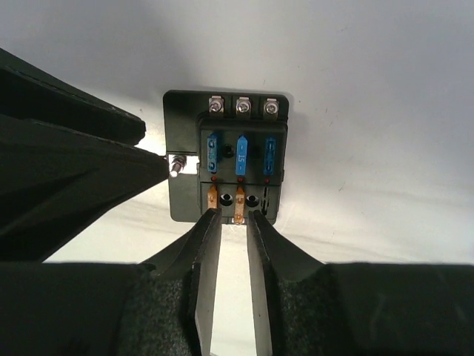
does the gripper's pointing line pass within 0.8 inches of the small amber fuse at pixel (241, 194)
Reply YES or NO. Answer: YES.
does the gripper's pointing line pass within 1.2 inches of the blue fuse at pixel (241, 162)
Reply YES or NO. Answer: YES.
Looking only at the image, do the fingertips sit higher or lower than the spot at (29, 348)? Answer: Higher.
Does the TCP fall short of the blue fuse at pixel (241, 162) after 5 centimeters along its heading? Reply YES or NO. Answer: NO.
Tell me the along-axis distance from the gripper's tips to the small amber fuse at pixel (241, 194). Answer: 0.019 meters.
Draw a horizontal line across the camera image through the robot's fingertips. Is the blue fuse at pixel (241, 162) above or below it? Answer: Above.
